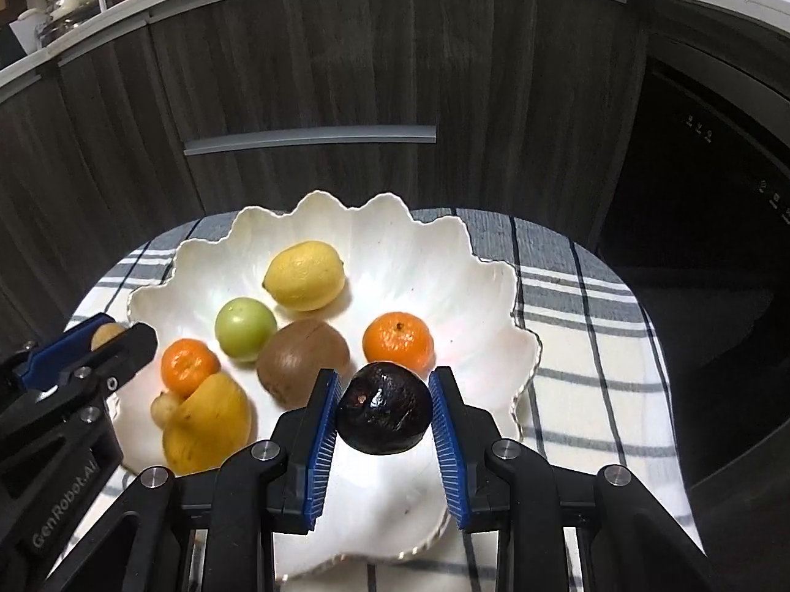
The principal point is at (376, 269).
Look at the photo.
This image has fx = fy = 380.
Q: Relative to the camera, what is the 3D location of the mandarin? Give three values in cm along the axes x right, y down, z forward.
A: (0.9, 3.9, 23.9)
